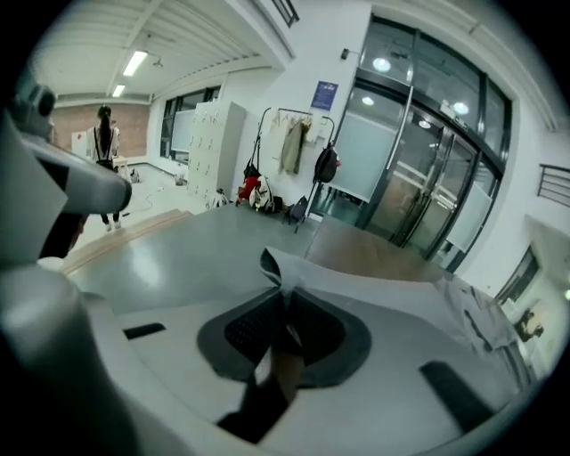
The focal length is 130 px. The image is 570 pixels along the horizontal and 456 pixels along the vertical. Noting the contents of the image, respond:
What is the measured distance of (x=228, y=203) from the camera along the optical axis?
2.122 m

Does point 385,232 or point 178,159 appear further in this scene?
point 178,159

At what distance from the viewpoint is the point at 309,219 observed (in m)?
2.325

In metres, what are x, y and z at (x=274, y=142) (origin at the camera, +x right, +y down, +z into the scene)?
(-0.155, -1.012, 1.537)

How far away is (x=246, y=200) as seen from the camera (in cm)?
210.6

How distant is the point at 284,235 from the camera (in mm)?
1670

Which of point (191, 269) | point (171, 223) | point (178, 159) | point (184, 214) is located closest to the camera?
point (191, 269)

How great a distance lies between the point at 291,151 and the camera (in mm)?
1467

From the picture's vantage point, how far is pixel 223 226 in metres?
1.459

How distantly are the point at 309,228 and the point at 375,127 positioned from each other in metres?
1.908

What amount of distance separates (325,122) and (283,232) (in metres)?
1.626

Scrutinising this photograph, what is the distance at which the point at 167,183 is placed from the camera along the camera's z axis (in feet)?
9.150

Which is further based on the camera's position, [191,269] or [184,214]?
[184,214]

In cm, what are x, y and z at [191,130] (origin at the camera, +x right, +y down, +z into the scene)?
(-268.9, -258.3, 284.3)

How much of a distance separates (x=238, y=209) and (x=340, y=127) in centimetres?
205.0

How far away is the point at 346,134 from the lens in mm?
1802

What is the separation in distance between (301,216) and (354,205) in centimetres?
103.6
